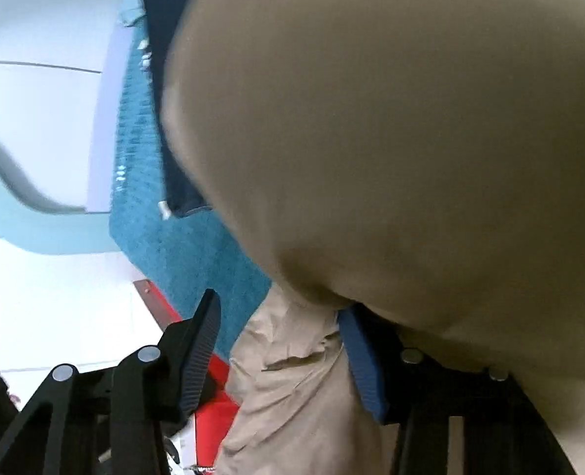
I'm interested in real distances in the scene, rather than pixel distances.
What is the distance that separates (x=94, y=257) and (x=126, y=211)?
0.945ft

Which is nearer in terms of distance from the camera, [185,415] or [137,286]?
[185,415]

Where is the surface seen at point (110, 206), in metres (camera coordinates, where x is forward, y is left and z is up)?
(0.610, 0.422, 0.069)

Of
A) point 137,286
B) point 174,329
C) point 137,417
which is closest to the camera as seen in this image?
point 137,417

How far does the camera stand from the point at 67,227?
587 mm

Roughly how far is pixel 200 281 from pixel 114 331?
2.242 ft

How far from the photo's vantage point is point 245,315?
0.257 m

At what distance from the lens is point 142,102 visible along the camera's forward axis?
43.5 cm

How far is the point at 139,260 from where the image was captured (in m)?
0.469

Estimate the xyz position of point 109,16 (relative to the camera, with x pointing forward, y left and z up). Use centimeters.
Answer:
(48.0, 43.5, 52.6)

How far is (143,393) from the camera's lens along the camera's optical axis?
6.1 cm

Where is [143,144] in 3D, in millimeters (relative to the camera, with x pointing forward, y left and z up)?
(424, 236, 147)

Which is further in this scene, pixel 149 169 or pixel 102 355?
pixel 102 355

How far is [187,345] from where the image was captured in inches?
3.27

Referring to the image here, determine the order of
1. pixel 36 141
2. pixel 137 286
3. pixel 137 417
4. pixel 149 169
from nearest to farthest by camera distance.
pixel 137 417
pixel 149 169
pixel 36 141
pixel 137 286

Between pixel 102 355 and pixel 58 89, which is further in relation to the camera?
pixel 102 355

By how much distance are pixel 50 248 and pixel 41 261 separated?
0.175ft

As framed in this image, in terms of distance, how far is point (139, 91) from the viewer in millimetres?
446

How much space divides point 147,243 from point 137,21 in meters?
0.522

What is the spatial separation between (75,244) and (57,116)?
1.041 ft

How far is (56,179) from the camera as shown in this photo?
541 mm

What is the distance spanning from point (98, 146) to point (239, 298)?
58.8 centimetres

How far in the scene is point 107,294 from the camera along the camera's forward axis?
72.9 centimetres
